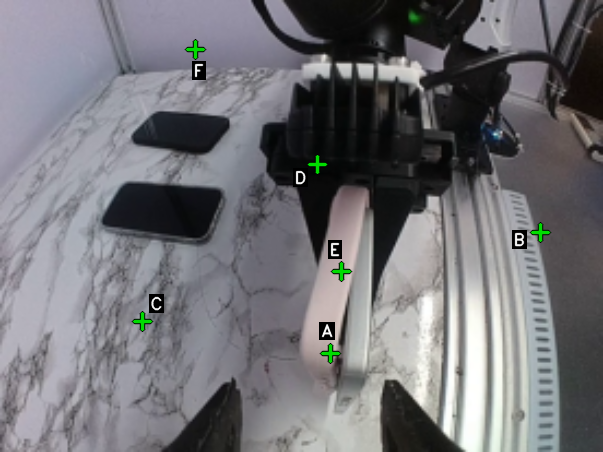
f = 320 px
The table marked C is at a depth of 266 millimetres.
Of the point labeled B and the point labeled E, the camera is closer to the point labeled E.
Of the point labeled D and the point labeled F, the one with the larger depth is the point labeled F.
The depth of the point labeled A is 96 millimetres.
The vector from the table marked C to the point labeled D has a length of 233 millimetres.
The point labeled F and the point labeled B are 759 millimetres apart.
